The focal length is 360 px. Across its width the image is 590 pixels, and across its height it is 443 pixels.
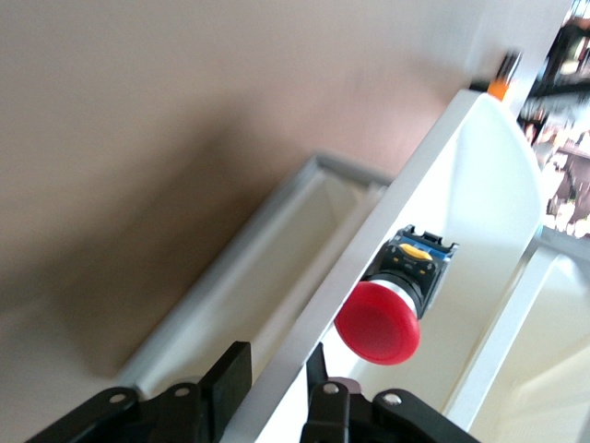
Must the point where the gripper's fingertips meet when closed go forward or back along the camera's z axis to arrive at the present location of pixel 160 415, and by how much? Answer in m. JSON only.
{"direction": "back", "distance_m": 0.068}

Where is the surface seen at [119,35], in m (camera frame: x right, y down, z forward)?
(-0.092, -0.098, 0.183)

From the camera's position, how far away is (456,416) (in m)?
0.21

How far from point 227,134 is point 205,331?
16.7cm

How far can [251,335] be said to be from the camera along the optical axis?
0.33 meters

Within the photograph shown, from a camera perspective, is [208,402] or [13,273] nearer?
[208,402]

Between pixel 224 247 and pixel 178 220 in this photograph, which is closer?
pixel 178 220

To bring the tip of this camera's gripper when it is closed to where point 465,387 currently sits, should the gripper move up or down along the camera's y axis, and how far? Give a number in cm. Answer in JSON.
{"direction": "down", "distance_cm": 3.5}

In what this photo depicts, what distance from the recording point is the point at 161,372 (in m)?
0.29

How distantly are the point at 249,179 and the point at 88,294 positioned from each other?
14.9cm

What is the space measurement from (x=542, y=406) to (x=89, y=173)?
1.569ft

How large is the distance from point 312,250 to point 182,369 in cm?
15.4

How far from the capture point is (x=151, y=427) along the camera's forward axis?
0.10 meters

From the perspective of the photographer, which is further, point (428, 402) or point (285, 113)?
point (285, 113)

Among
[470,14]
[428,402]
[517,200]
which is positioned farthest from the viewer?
[470,14]

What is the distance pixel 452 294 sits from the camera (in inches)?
11.82

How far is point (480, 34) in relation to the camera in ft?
1.92

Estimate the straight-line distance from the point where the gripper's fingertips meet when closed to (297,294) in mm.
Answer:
107

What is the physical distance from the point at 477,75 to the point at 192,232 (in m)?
0.64

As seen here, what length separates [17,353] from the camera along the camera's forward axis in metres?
0.22

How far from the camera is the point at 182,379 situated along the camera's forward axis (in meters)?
0.31

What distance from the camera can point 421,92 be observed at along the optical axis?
508 mm

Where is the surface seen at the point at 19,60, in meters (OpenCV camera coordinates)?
(-0.123, -0.073, 0.158)

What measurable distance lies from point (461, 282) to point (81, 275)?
11.15 inches

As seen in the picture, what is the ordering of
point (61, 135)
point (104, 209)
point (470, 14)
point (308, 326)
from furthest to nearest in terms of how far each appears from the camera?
point (470, 14) > point (104, 209) > point (61, 135) > point (308, 326)

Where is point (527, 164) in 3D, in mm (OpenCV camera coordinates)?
(145, -38, 223)

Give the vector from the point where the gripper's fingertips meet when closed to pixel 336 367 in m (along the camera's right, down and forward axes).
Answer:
(0.040, 0.045, 0.105)
